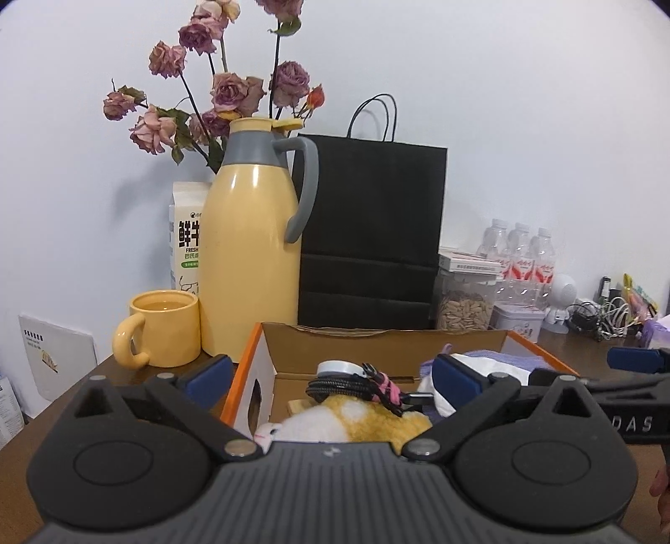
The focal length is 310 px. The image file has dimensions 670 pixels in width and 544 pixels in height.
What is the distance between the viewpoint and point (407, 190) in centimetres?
48.4

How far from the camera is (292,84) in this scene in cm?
37.7

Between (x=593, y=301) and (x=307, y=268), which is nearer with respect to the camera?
(x=307, y=268)

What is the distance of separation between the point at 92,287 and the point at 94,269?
2.02 inches

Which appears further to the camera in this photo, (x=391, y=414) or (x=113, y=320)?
(x=113, y=320)

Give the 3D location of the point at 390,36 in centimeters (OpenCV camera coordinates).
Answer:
(12.2, -52.2, 51.4)

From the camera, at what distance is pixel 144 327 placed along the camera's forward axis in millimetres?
323

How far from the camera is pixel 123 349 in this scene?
0.933 ft

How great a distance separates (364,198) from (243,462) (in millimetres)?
476

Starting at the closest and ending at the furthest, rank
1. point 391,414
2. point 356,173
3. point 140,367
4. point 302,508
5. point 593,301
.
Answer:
point 302,508
point 391,414
point 140,367
point 356,173
point 593,301

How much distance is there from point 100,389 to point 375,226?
46.7cm

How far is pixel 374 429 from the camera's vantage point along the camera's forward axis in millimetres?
209

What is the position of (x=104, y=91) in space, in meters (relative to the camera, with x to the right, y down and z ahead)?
(-0.590, -0.485, 0.530)

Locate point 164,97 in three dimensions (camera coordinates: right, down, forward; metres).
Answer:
(-0.381, -0.412, 0.544)

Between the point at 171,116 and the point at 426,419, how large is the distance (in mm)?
503

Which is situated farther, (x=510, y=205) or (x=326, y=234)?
(x=510, y=205)

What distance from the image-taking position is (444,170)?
46.6 centimetres

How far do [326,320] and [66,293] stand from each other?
752 millimetres

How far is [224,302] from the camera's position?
36.8 cm

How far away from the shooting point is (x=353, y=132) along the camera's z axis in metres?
0.568

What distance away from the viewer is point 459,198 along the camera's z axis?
1.954 feet

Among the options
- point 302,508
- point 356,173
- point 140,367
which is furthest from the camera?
point 356,173

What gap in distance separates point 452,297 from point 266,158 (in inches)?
14.57
